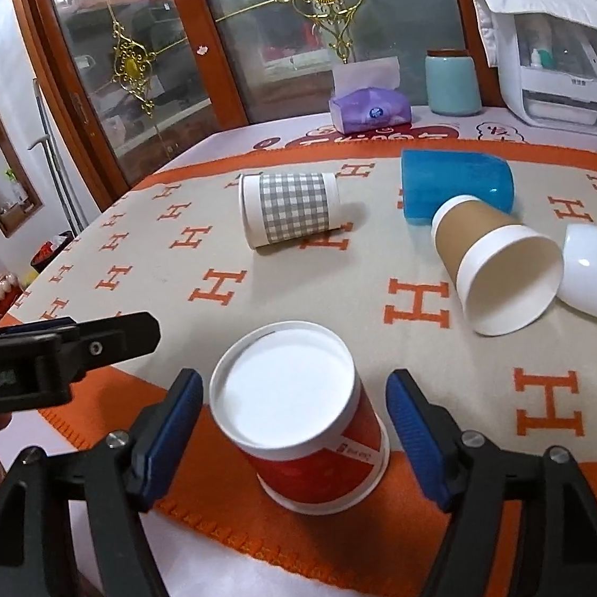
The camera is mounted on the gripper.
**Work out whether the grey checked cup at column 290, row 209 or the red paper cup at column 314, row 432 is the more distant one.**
the grey checked cup

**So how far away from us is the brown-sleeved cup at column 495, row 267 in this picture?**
16.0 cm

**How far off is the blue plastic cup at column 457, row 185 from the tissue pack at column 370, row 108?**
34.7 cm

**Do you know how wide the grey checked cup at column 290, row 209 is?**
6.0 cm

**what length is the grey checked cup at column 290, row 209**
8.6 cm

